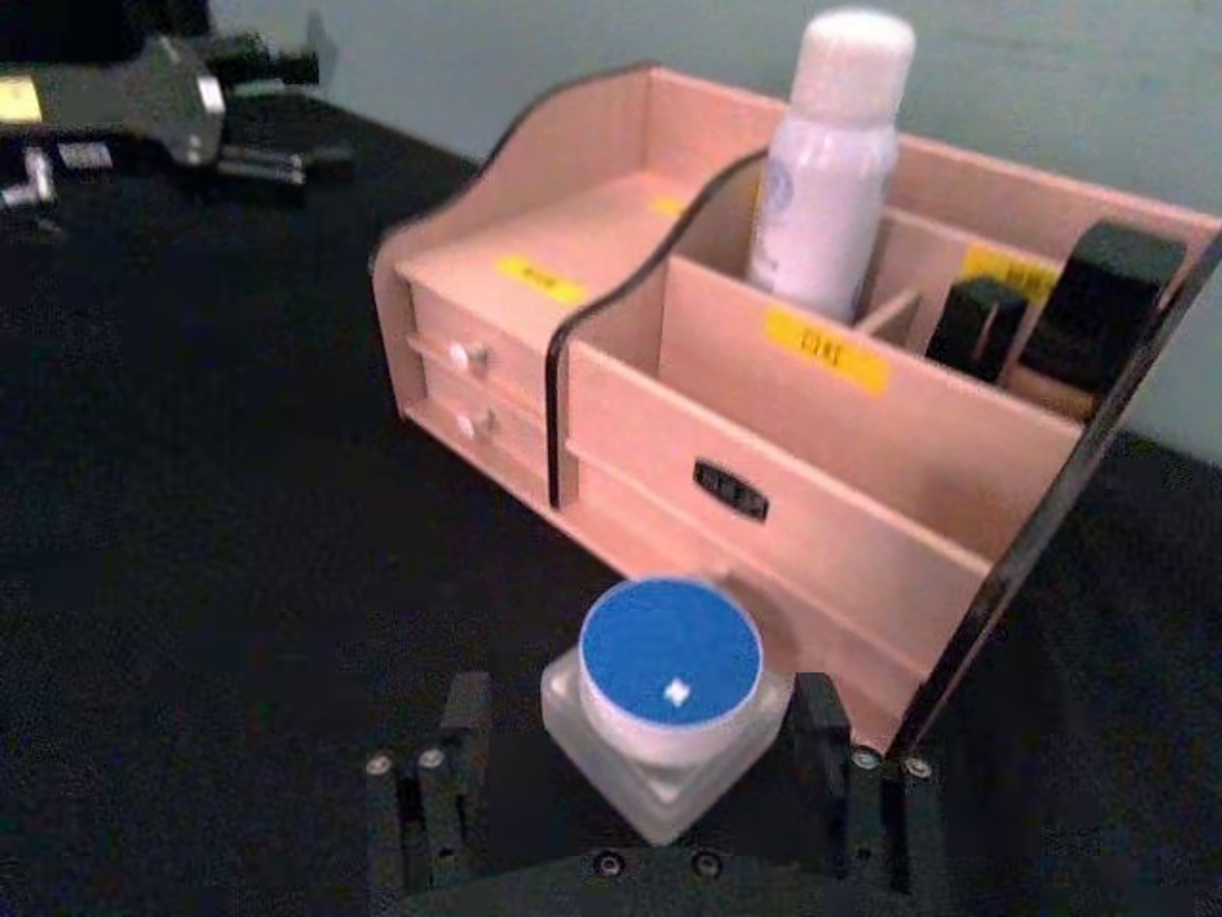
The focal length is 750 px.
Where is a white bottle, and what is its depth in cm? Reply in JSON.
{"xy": [831, 163], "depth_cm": 25.1}
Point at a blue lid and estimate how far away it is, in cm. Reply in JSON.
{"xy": [669, 650], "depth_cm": 21.8}
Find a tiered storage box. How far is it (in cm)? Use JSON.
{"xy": [631, 478], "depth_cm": 28.8}
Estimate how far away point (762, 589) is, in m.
0.270
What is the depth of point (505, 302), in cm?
31.3
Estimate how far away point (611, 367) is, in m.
0.267
